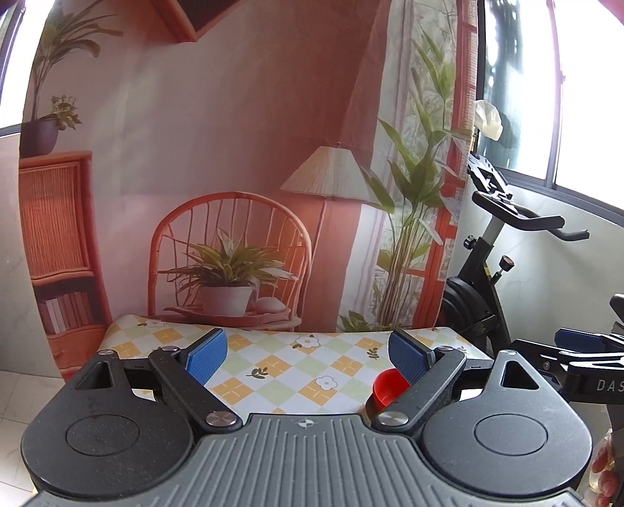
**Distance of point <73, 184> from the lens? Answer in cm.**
About 46.3 centimetres

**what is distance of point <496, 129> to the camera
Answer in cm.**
About 106.5 centimetres

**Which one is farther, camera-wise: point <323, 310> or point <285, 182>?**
Point <323, 310>

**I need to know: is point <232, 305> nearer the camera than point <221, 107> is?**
No

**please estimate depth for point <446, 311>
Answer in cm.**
About 103.3 centimetres

